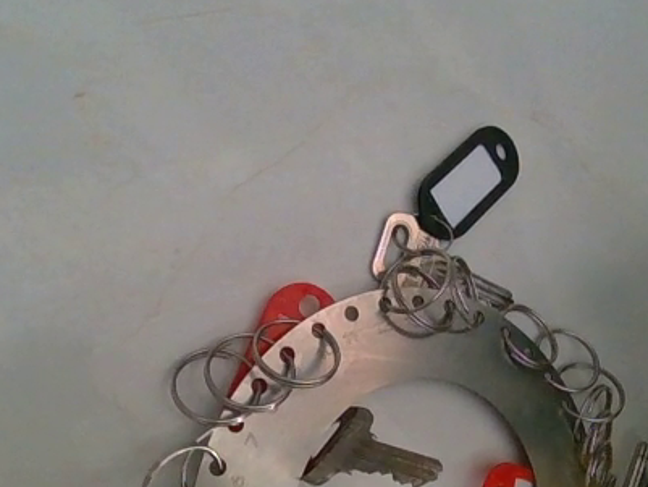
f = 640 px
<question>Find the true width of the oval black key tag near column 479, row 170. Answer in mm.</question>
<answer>21mm</answer>
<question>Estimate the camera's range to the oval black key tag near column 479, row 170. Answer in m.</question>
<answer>0.204m</answer>
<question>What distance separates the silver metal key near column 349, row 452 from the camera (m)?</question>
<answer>0.176m</answer>
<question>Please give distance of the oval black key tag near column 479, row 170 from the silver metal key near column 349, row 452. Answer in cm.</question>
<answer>10.0cm</answer>
